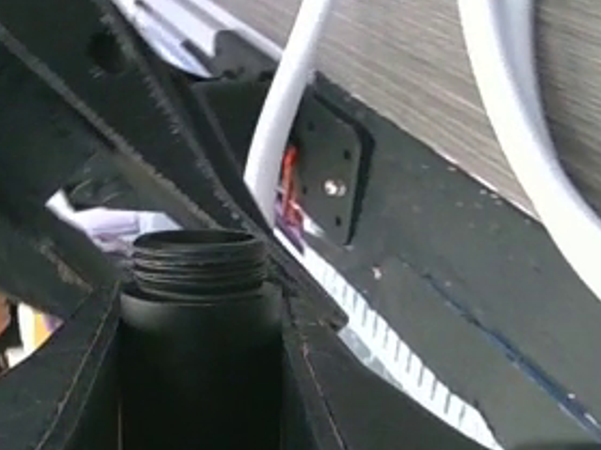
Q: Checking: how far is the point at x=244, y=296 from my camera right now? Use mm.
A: About 126 mm from the camera.
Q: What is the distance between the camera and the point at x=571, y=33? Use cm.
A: Close to 31.0 cm.
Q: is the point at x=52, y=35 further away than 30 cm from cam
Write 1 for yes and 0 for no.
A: 0
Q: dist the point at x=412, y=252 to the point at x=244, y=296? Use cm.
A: Somewhere around 30.0 cm.
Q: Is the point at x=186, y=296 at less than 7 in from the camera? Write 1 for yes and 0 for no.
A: 1
